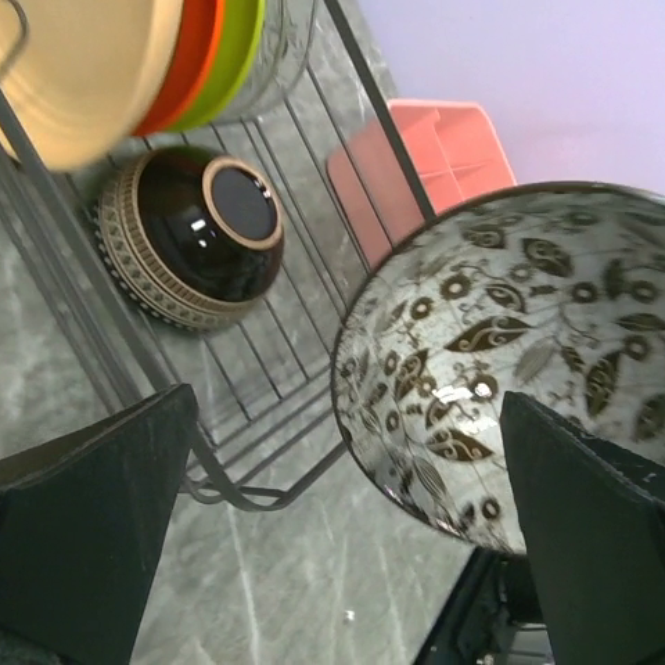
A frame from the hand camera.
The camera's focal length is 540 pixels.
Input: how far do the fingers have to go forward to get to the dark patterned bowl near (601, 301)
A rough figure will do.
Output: about 4 centimetres
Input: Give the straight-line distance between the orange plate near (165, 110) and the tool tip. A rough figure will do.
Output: about 21 centimetres
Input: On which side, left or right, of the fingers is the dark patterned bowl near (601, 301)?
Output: right
